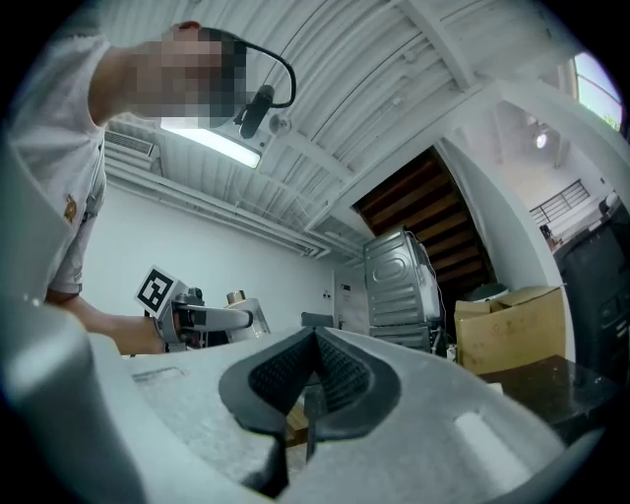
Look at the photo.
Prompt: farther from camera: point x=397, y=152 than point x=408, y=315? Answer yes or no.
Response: Yes

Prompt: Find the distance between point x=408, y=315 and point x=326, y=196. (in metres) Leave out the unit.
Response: 1.83

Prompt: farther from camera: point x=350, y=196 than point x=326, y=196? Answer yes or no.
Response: No

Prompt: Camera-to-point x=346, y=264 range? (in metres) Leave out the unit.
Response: 3.57

